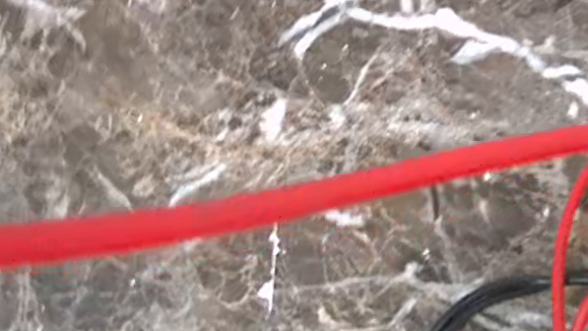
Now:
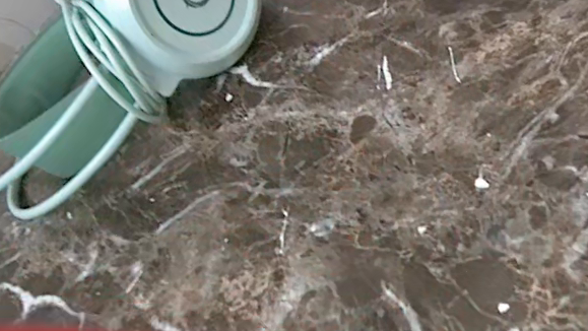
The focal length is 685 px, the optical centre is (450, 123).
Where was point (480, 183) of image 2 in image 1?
out of view
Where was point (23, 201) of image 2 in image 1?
out of view
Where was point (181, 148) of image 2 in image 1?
out of view
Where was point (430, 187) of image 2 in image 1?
out of view
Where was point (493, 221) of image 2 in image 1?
out of view
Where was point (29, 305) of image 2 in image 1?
out of view
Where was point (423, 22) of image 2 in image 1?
out of view
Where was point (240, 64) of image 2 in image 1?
out of view
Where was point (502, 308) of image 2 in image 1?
out of view
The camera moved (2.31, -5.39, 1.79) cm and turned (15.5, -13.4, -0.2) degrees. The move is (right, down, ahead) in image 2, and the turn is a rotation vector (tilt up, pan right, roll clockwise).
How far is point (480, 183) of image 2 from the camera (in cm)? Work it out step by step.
In image 1: out of view, so can't triangulate
Depth ~ 29.0 cm
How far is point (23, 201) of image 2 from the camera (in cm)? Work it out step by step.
In image 1: out of view, so can't triangulate
Depth ~ 46.3 cm
